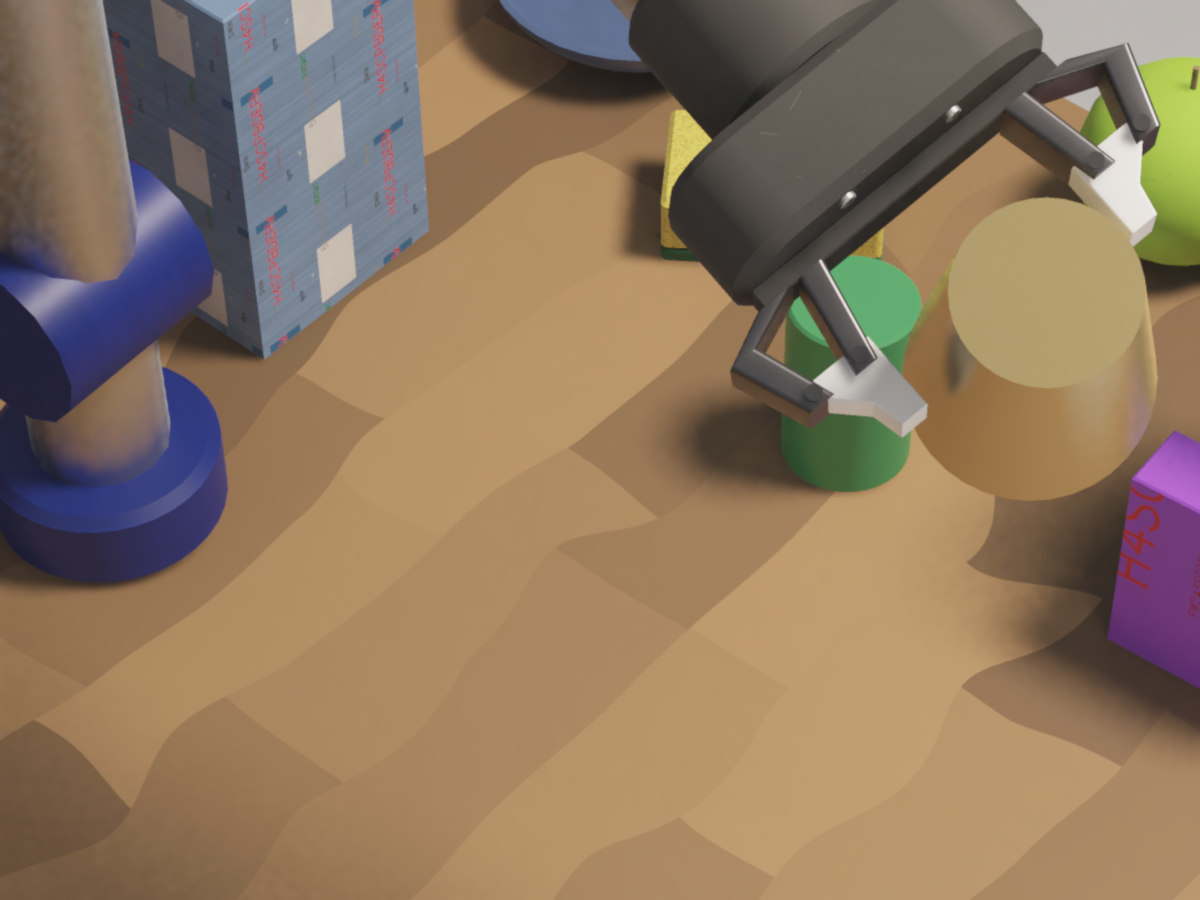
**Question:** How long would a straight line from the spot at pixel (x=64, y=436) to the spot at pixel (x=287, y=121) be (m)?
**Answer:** Approx. 0.14m

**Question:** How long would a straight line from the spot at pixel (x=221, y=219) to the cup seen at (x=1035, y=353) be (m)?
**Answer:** Approx. 0.51m

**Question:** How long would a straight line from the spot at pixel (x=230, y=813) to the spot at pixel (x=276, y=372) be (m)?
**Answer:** Approx. 0.21m

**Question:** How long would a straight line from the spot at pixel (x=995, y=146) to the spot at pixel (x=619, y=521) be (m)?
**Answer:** Approx. 0.25m

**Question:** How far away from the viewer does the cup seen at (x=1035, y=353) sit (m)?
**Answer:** Approx. 0.81m

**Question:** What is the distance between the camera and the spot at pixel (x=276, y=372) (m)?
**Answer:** Approx. 1.30m

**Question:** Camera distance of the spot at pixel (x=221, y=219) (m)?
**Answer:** Approx. 1.26m

